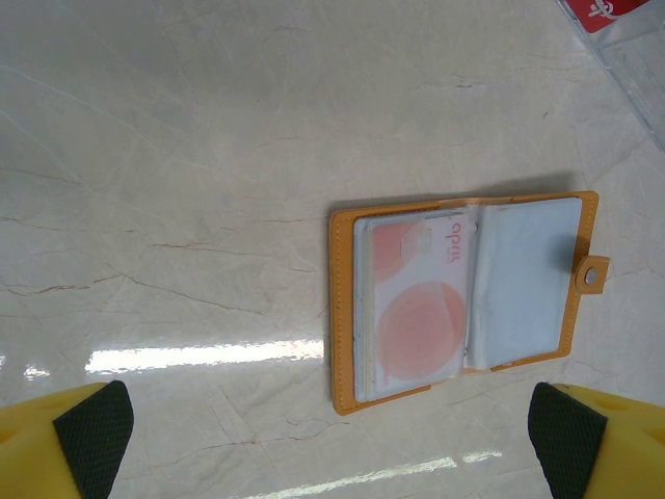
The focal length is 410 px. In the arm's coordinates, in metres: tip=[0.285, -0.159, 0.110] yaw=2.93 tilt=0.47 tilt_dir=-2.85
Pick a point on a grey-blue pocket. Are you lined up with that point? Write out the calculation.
Grey-blue pocket: at (530, 282)
Where the gripper would land: (239, 287)
Error right in the picture ≈ 0.153 m
Error up in the picture ≈ -0.014 m
Picture right, in the arm's axes = (cos(yaw), sin(yaw)) = (cos(2.93), sin(2.93)) = (-0.978, 0.210)
Picture up, in the arm's axes = (-sin(yaw), cos(yaw)) = (-0.210, -0.978)
Move = error right * picture right + error up * picture up = 0.153 * (-0.978, 0.210) + (-0.014) * (-0.210, -0.978) = (-0.147, 0.046) m
Goal = tip + move = (0.285, -0.159) + (-0.147, 0.046) = (0.138, -0.113) m
Distance to move = sqrt((-0.147)^2 + 0.046^2) = 0.154 m
Lined up (within 0.02 m)? 0.154 >= 0.02, so no
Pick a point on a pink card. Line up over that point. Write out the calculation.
Pink card: at (420, 312)
Where the gripper would land: (239, 287)
Error right in the picture ≈ 0.086 m
Error up in the picture ≈ -0.023 m
Picture right, in the arm's axes = (cos(yaw), sin(yaw)) = (cos(2.93), sin(2.93)) = (-0.978, 0.210)
Picture up, in the arm's axes = (-sin(yaw), cos(yaw)) = (-0.210, -0.978)
Move = error right * picture right + error up * picture up = 0.086 * (-0.978, 0.210) + (-0.023) * (-0.210, -0.978) = (-0.079, 0.041) m
Goal = tip + move = (0.285, -0.159) + (-0.079, 0.041) = (0.206, -0.118) m
Distance to move = sqrt((-0.079)^2 + 0.041^2) = 0.089 m
Lined up to begin with (within 0.02 m)? 0.089 >= 0.02, so no
